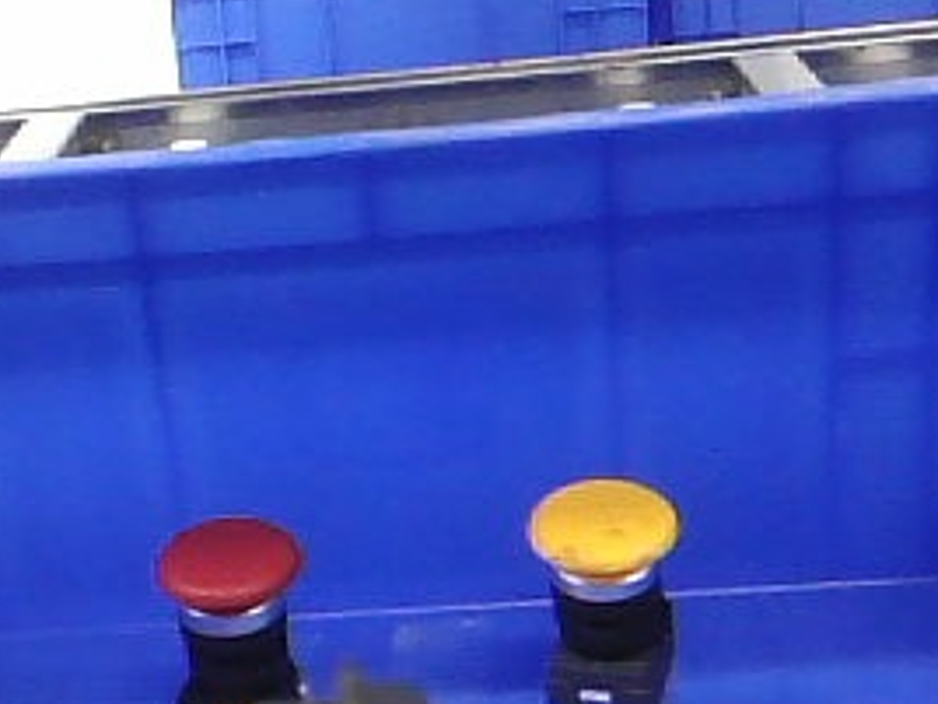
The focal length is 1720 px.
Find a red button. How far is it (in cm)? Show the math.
Location: (232, 565)
Opposite edges: (159, 563), (302, 563)
Size in the image = 302 − 159 = 143 px
Real size ≈ 3.9 cm
Depth = focal length × real size / size in the image = 1720 × 3.9 / 143 = 46.9 cm
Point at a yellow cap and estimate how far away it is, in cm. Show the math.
Location: (600, 530)
Opposite edges: (530, 530), (680, 530)
Size in the image = 680 − 530 = 150 px
Real size ≈ 3.9 cm
Depth = focal length × real size / size in the image = 1720 × 3.9 / 150 = 44.7 cm
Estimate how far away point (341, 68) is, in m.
1.606
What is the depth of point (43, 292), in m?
0.525
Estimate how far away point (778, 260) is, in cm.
51.0
